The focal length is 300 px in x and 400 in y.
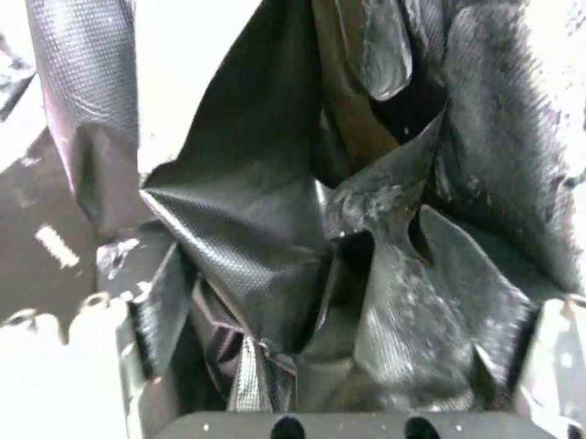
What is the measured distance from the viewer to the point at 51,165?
0.449 feet

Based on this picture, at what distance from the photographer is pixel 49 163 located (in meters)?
0.136

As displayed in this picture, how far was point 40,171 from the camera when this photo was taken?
5.34 inches

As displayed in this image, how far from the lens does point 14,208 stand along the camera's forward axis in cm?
13.5

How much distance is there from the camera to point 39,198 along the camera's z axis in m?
0.139

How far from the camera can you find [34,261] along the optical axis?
0.144 m

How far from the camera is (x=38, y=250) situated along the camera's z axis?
5.65 inches

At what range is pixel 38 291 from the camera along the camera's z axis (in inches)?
5.76

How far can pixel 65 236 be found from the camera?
0.483ft
